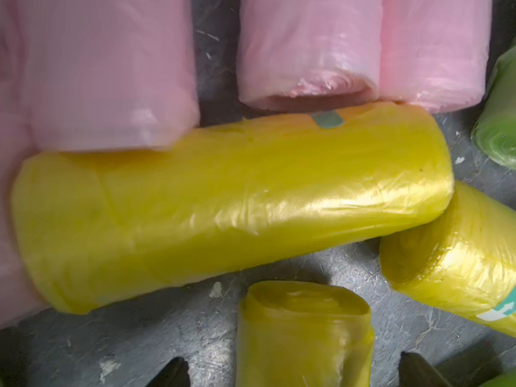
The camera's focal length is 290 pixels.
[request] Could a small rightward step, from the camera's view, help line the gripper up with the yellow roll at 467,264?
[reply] Yes
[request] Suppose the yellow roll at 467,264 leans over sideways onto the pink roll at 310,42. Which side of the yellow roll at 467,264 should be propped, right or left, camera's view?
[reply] Left
